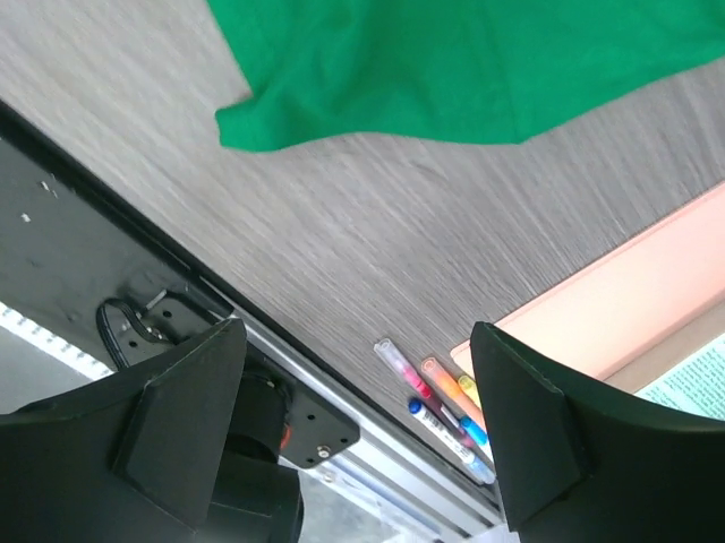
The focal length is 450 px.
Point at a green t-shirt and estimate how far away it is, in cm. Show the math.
Pixel: (461, 70)
Edges: (245, 75), (667, 75)
Size in pixels = 667 - 245 = 422 px
Physical size ≈ 22.3 cm
Depth = focal length · physical size / size in pixels = 450 · 22.3 / 422 = 23.8 cm
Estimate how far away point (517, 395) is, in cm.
10.3
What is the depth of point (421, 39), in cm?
22.1
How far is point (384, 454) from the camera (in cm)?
40.0
